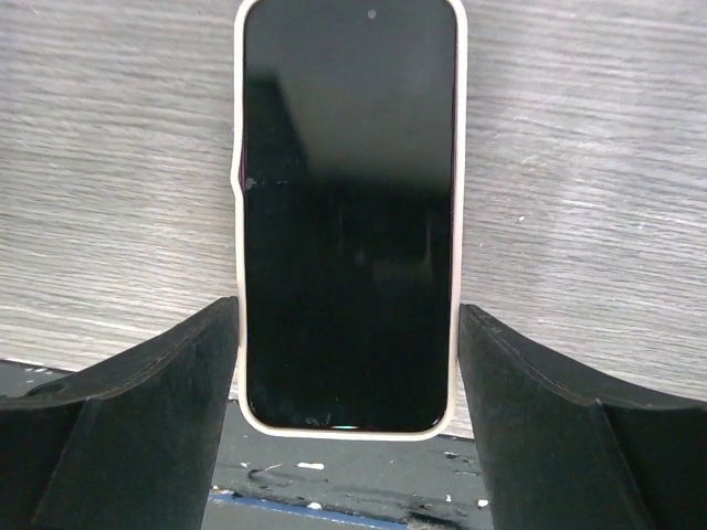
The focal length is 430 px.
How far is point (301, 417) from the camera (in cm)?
16.0
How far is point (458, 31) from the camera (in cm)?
14.2
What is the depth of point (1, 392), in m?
0.215
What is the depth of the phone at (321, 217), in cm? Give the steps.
True span ≈ 7.8 cm
Opposite edges: (237, 215), (462, 221)
Apparent span = √((462 − 237)² + (221 − 215)²) = 225 px
Depth = focal length × true span ÷ apparent span = 430 × 7.8 ÷ 225 = 14.9 cm
